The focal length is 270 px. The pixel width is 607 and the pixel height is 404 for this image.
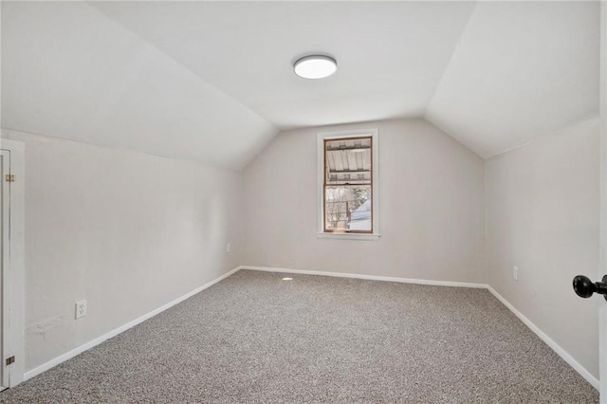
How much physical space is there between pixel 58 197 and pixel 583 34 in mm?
3336

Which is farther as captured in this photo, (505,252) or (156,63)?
(505,252)

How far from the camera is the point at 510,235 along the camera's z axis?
2.91 meters

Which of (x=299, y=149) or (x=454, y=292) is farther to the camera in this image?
(x=299, y=149)

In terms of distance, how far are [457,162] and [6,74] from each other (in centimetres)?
431

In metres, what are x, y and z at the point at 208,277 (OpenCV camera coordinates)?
(-1.33, 1.05, 3.76)

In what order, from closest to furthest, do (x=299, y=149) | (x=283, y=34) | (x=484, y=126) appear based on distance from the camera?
(x=283, y=34) < (x=484, y=126) < (x=299, y=149)

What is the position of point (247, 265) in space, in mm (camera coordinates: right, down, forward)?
(-958, 1071, 4590)

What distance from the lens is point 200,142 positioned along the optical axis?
319 centimetres

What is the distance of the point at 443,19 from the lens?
5.36 ft

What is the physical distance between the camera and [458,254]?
3.67 m

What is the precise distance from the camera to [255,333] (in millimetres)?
2451

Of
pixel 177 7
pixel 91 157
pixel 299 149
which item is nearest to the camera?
pixel 177 7

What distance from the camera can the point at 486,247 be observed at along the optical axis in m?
3.57

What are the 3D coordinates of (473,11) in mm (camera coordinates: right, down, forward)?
(975, -1089, 1548)

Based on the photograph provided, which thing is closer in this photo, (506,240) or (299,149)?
(506,240)

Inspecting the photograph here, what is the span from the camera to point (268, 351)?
2156 mm

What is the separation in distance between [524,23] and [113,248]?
3343mm

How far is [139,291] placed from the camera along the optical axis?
106 inches

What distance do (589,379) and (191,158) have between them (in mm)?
3996

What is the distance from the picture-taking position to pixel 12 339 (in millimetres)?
1740

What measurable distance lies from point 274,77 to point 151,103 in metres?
1.07

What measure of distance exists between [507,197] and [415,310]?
1588mm
